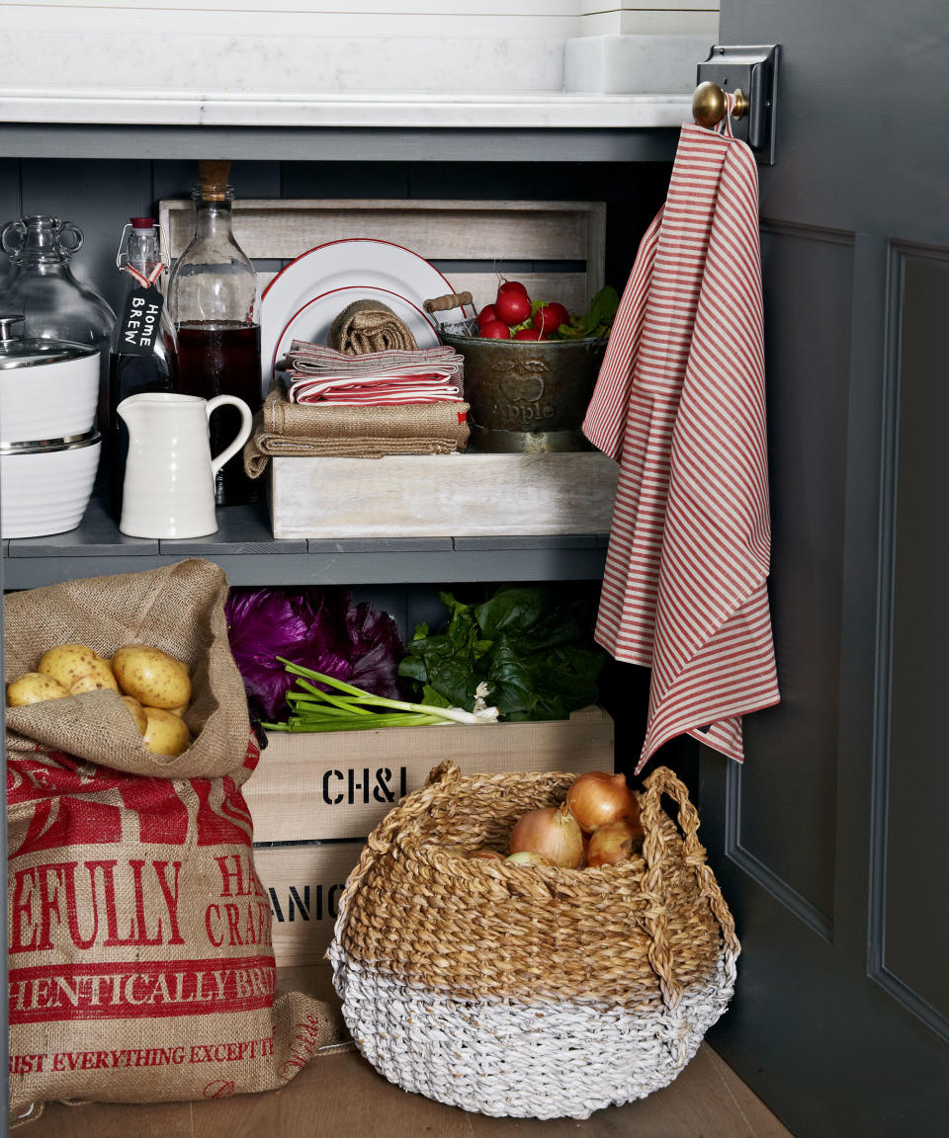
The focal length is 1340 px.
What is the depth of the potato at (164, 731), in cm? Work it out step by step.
Opposite edges: (167, 710), (167, 756)
Actual span ≈ 5.3 cm
Span in the image = 756 - 710 = 46 px
Distance = focal length × actual span / span in the image = 1340 × 5.3 / 46 = 154.4 cm
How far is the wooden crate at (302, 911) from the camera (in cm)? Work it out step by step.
Opposite edges: (308, 843), (308, 964)
Actual span ≈ 16.3 cm
Span in the image = 964 - 843 = 121 px
Distance = focal length × actual span / span in the image = 1340 × 16.3 / 121 = 180.5 cm
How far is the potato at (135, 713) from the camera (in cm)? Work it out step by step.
Opposite edges: (123, 695), (144, 734)
Actual span ≈ 5.1 cm
Span in the image = √((144 - 123)² + (734 - 695)²) = 44 px
Distance = focal length × actual span / span in the image = 1340 × 5.1 / 44 = 155.3 cm
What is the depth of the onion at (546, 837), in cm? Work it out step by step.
Opposite edges: (510, 837), (583, 837)
Actual span ≈ 8.4 cm
Span in the image = 583 - 510 = 73 px
Distance = focal length × actual span / span in the image = 1340 × 8.4 / 73 = 154.2 cm
